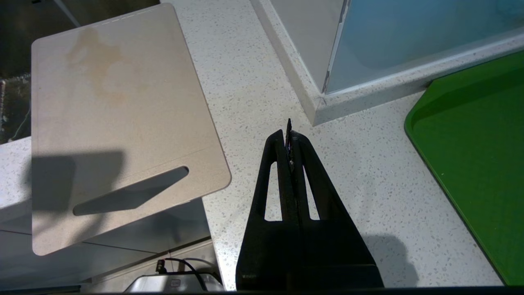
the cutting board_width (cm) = 24.7
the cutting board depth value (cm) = 37.6
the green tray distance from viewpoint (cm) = 33.6
